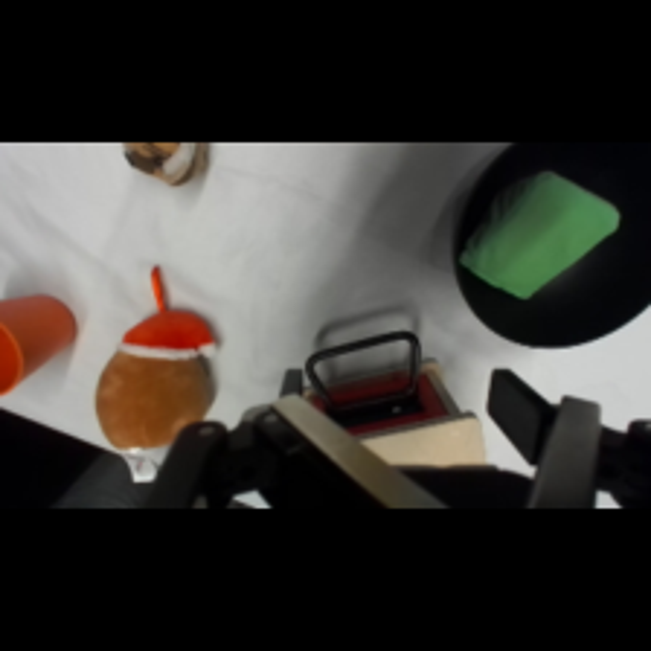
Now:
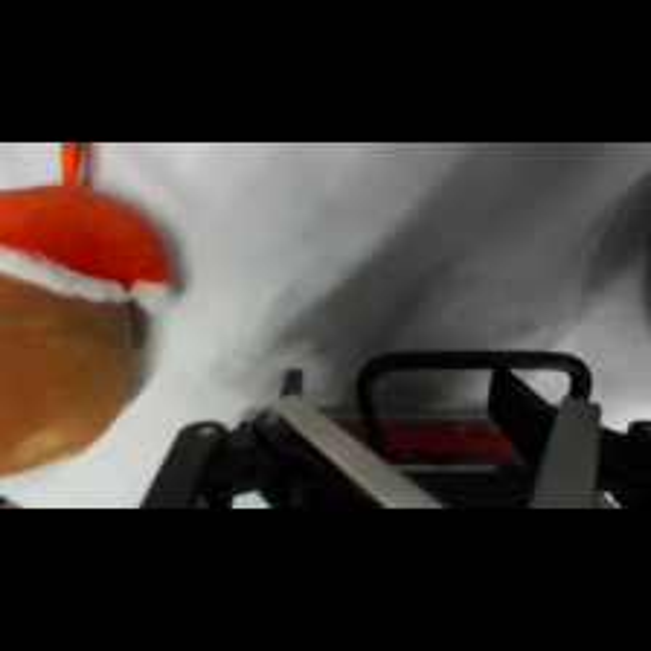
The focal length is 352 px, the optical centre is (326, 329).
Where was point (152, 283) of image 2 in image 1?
[207, 344]
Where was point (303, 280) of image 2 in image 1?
[278, 321]
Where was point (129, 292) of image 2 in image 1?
[197, 351]
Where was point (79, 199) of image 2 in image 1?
[167, 315]
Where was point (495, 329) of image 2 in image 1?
[389, 319]
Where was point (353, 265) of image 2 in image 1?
[300, 308]
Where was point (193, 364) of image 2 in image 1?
[236, 378]
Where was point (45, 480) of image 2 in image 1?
hidden
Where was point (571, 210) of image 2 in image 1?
[404, 249]
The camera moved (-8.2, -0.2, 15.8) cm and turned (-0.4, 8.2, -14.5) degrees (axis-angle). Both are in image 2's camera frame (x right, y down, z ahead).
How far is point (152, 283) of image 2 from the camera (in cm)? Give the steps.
In image 1: (207, 344)
Lens distortion: small
Without the rotation = (207, 344) rotated by (0.4, -8.2, 14.5) degrees = (148, 304)
Parallax in y = 304 − 283 = 21 px
Pixels from centre = 304 − 329 = -25 px
Depth = (focal length × move down − pixels from centre × move ahead) / parallax = (352 × (-0.2) − (-25) × 15.8) / 21 = (-70.4 − (-395)) / 21 = 324.6 / 21 = 15.5 cm
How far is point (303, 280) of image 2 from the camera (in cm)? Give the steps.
In image 1: (278, 321)
Lens distortion: small
Without the rotation = (278, 321) rotated by (0.4, -8.2, 14.5) degrees = (230, 300)
Parallax in x = 230 − 303 = -73 px
Pixels from centre = 230 − 326 = -96 px
Depth = (focal length × move right − pixels from centre × move ahead) / parallax = (352 × (-8.2) − (-96) × 15.8) / (-73) = (-2886.4 − (-1516.8)) / (-73) = -1369.6 / (-73) = 18.8 cm
